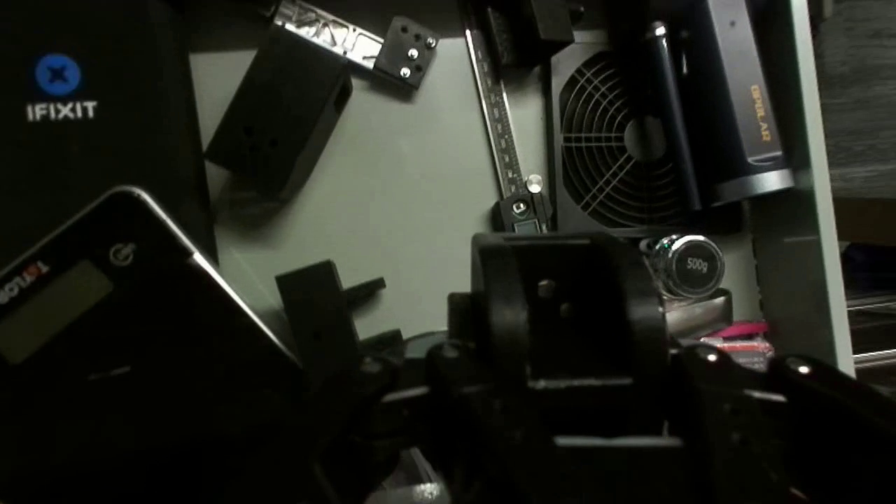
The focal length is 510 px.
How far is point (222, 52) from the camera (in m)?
0.311
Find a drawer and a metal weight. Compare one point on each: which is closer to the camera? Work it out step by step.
Drawer: pixel (403, 182), depth ≈ 32.2 cm
Metal weight: pixel (694, 268), depth ≈ 27.7 cm
Depths: 27.7 < 32.2
Closer to the camera: metal weight
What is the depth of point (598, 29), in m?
0.336
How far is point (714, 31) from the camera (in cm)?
29.4
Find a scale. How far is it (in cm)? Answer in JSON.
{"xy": [140, 342], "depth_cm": 26.7}
